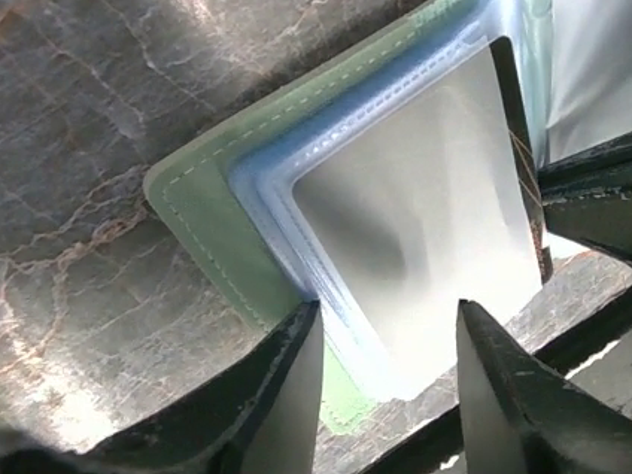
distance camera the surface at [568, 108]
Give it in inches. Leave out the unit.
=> 6.0
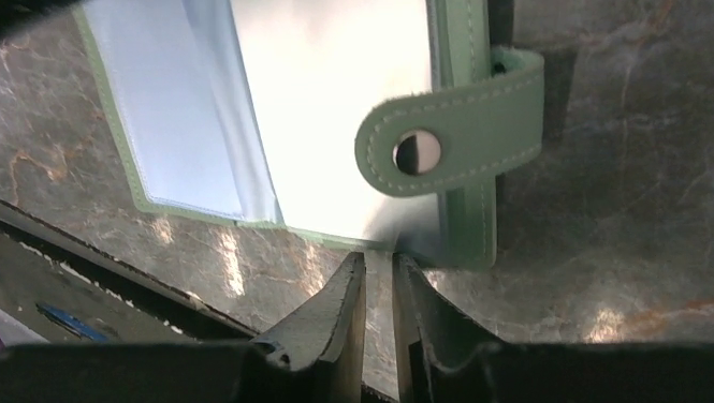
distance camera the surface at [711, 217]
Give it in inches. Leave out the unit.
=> 3.8
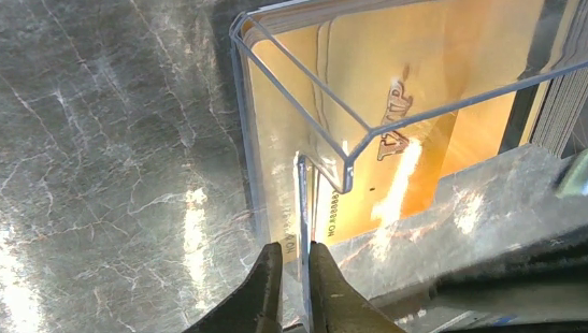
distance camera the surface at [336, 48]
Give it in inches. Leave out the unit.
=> 5.3
